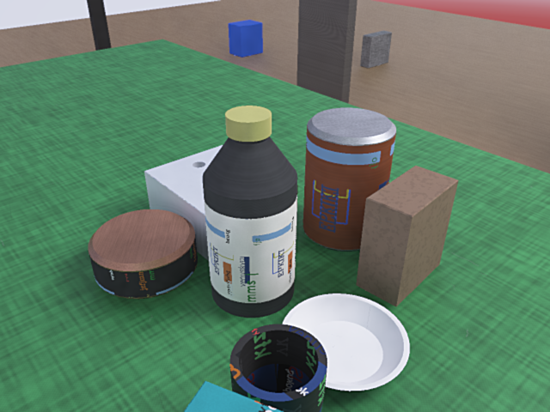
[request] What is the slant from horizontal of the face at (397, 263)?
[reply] 90 degrees
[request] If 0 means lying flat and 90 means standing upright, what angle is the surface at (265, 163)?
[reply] 56 degrees
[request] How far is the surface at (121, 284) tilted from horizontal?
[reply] 90 degrees
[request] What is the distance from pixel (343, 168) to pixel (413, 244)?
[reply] 8cm
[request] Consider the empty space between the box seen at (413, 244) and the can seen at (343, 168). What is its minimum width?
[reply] 2cm
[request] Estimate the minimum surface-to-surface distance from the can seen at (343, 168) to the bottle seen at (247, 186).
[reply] 5cm
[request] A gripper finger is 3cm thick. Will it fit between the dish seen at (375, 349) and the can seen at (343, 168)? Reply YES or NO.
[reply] YES
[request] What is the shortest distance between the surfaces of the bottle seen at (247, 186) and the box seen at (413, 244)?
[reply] 5cm
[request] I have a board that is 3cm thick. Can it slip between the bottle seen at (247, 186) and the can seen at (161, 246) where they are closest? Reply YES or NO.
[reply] NO
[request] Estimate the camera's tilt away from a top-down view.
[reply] 58 degrees
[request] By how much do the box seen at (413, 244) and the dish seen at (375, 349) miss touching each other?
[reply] 2cm
